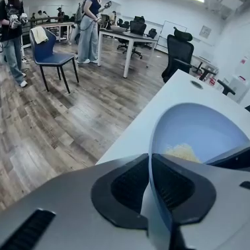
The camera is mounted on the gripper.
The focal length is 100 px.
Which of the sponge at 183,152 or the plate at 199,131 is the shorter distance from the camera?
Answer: the sponge
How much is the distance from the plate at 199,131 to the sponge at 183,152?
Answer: approximately 8.5 cm
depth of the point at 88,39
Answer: approximately 158.1 cm
